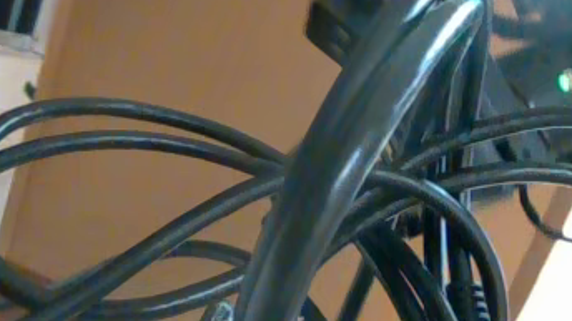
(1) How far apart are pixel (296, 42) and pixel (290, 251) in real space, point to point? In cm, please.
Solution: About 81cm.
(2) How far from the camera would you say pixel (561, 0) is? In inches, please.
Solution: About 10in.
